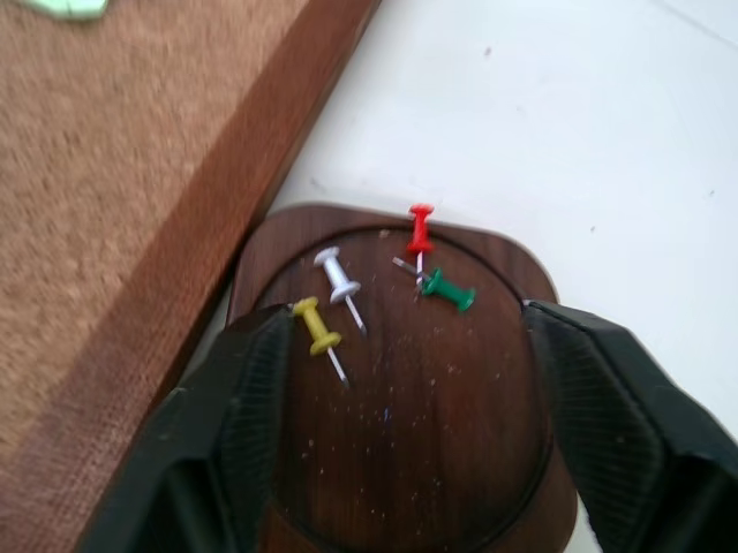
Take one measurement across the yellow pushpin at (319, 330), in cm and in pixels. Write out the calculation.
True size: about 2.2 cm
Endpoints: (306, 299), (341, 381)
Size in the image = sqrt((341 - 306)^2 + (381 - 299)^2) = 89 px
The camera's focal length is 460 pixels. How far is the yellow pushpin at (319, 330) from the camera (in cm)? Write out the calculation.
Depth = focal length * true size / size in the image = 460 * 2.2 / 89 = 11.4 cm
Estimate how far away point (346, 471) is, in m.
0.10
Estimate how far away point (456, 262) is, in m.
0.13
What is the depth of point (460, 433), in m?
0.11
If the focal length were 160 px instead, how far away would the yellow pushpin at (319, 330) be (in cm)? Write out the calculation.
Depth = focal length * true size / size in the image = 160 * 2.2 / 89 = 4.0 cm
